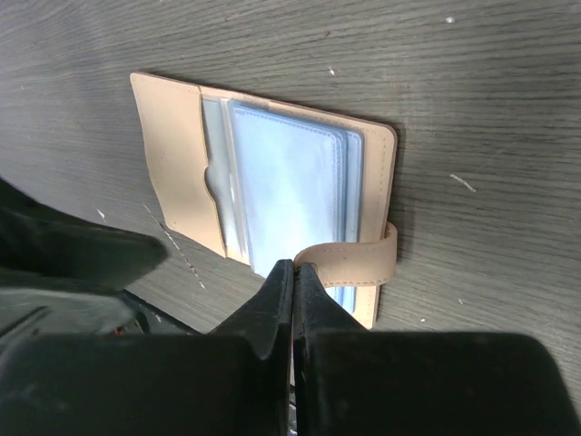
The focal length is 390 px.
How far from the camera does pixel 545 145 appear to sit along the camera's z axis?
112mm

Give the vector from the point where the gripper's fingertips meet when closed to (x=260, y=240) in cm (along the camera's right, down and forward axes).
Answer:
(-1.7, -0.8, 6.3)

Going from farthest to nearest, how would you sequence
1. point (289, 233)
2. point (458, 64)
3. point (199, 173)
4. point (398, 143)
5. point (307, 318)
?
point (199, 173), point (289, 233), point (398, 143), point (458, 64), point (307, 318)

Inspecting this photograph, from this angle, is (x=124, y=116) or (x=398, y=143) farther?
(x=124, y=116)

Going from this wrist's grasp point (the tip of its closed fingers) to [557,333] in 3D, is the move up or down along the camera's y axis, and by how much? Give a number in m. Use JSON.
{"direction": "down", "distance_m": 0.021}

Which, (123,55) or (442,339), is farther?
(123,55)

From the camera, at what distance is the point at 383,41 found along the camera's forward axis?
0.129 meters

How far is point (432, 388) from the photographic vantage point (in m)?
0.031

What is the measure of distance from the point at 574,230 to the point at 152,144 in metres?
0.215

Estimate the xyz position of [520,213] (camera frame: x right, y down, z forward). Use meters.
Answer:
(0.075, -0.001, 0.125)

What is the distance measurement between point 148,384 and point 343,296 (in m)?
0.166

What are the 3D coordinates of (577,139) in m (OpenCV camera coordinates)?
(0.080, -0.022, 0.106)

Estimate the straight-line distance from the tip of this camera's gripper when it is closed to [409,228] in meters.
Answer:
0.050

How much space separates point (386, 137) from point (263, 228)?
3.48 inches

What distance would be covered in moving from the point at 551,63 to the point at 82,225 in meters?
0.207

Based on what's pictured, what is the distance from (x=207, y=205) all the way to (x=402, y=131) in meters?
0.130

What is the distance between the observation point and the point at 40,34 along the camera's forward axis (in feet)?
0.920

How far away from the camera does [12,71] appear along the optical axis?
1.131 ft

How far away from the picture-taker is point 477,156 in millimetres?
126

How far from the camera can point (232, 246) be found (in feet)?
0.772

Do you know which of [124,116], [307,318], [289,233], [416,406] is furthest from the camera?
[124,116]

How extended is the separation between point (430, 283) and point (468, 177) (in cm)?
5.0

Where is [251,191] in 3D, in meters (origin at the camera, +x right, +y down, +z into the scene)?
(-0.020, -0.013, 0.198)

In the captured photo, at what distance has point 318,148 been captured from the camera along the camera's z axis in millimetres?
157

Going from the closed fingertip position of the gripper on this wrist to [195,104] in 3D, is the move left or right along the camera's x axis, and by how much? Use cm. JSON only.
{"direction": "left", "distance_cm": 4.7}

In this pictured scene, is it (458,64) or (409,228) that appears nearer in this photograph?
(458,64)

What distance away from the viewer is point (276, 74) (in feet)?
0.534
